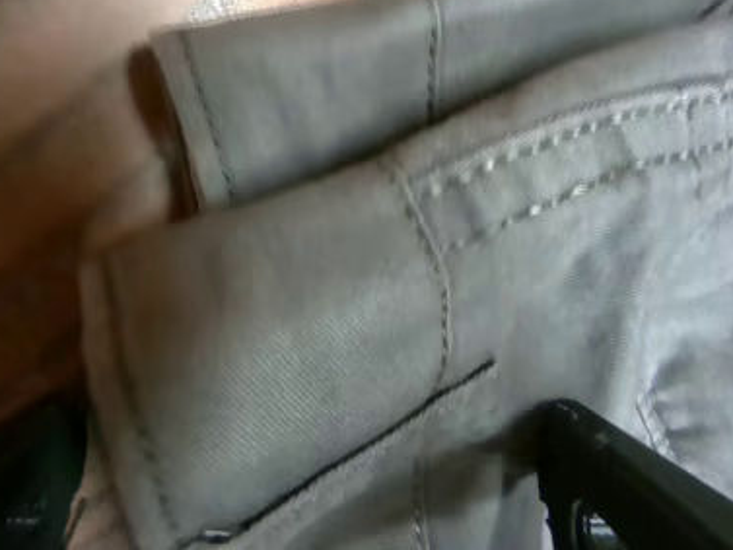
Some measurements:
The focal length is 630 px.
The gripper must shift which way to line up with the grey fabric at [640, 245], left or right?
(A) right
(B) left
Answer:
(A)
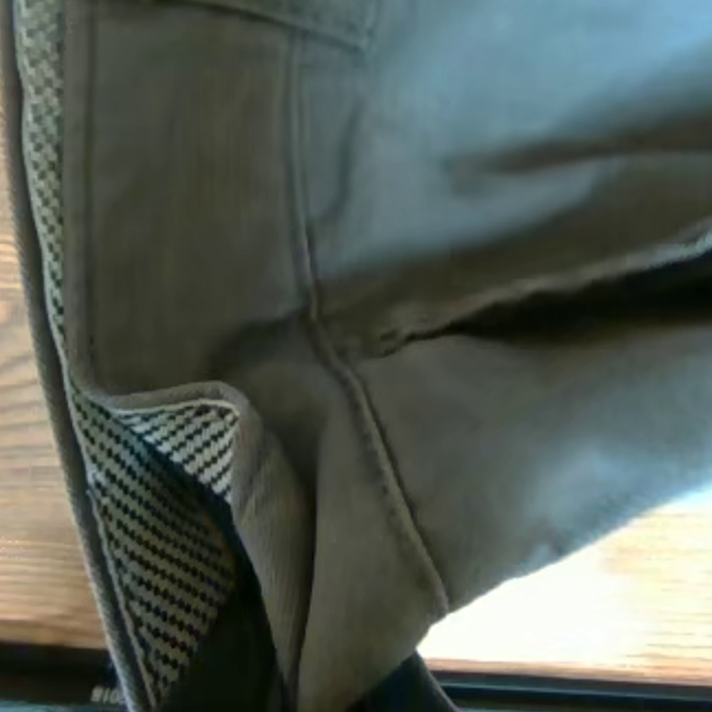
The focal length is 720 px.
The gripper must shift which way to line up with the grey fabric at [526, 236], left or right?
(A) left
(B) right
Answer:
(B)
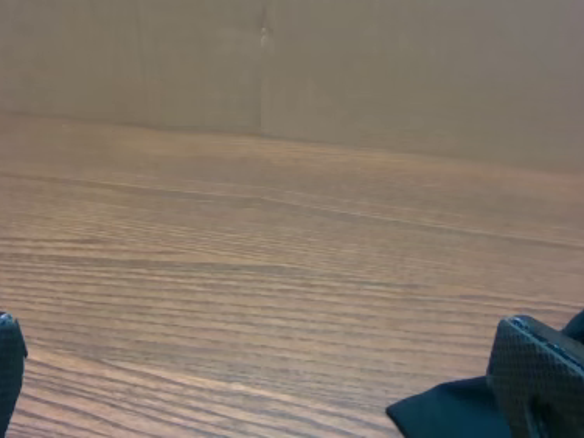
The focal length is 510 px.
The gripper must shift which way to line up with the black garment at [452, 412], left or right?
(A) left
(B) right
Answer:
(B)
